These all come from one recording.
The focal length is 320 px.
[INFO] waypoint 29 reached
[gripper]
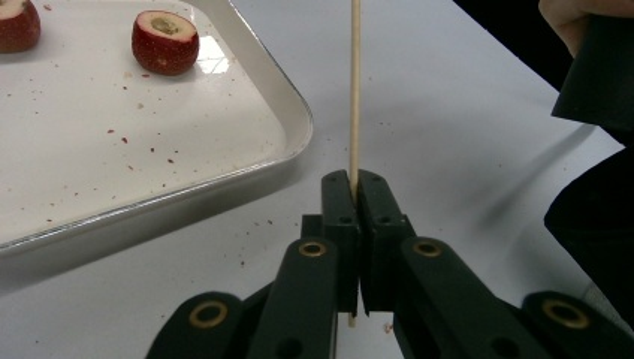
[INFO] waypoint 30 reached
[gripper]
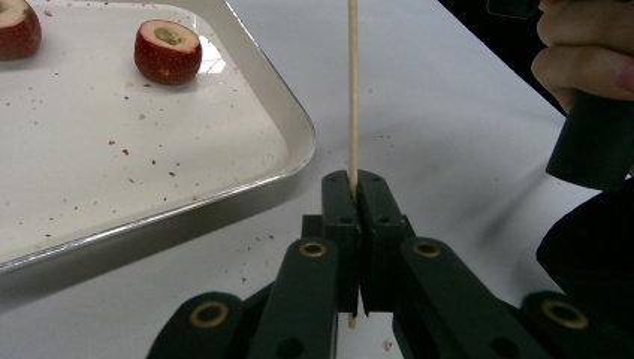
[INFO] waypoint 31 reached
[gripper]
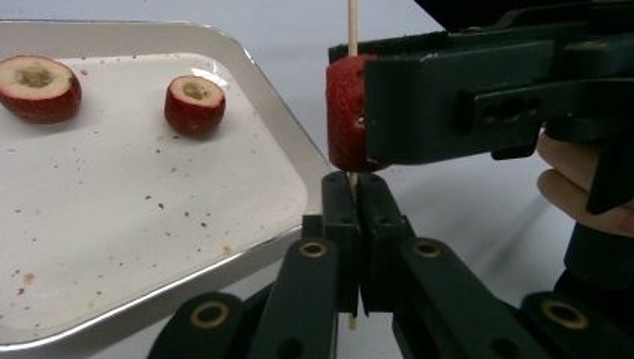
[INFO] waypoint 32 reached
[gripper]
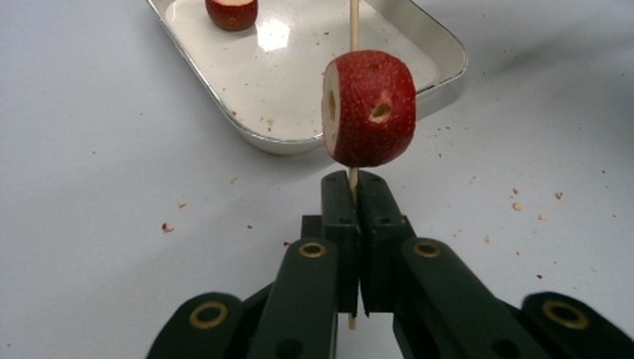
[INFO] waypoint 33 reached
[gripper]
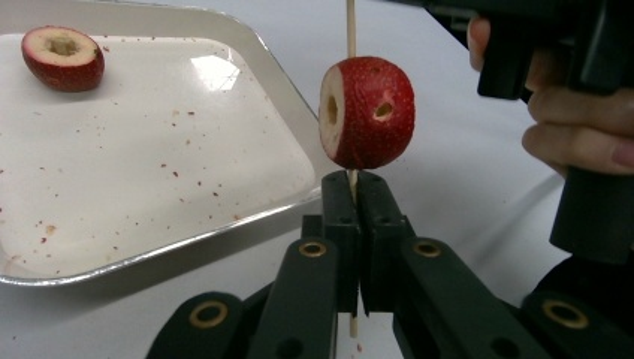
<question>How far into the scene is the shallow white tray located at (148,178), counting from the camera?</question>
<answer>142 mm, roughly.</answer>
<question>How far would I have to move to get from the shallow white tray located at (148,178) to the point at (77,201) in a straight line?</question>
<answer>About 27 mm apart.</answer>
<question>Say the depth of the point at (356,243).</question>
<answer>It's 76 mm away.</answer>
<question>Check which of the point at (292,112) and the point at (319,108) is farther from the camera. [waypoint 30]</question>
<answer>The point at (319,108) sits farther back.</answer>
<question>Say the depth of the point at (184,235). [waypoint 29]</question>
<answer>Estimated at 124 mm.</answer>
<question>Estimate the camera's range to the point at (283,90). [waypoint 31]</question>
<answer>Estimated at 226 mm.</answer>
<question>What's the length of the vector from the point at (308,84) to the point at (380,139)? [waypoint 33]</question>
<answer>The distance is about 176 mm.</answer>
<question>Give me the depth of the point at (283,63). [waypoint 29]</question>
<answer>Somewhere near 207 mm.</answer>
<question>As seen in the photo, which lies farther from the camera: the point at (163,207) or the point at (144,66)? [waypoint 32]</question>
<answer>The farther one is the point at (144,66).</answer>
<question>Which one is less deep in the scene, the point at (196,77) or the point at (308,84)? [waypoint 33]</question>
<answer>I'd say the point at (196,77).</answer>
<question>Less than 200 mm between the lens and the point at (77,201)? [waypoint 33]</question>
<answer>yes</answer>
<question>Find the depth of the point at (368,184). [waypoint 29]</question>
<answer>It's about 91 mm away.</answer>
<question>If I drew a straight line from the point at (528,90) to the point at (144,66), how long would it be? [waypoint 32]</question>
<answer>approx 235 mm</answer>
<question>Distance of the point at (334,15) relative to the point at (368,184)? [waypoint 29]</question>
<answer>It's about 227 mm.</answer>
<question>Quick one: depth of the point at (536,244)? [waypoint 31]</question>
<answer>That's 231 mm.</answer>
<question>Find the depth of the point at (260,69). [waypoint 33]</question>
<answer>Roughly 209 mm.</answer>
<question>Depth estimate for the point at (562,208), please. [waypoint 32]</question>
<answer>I'd say 162 mm.</answer>
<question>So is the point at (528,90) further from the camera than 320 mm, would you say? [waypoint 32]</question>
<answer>no</answer>
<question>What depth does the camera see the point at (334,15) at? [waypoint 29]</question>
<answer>The camera is 270 mm from the point at (334,15).</answer>
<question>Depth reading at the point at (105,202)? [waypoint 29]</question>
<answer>The camera is 117 mm from the point at (105,202).</answer>
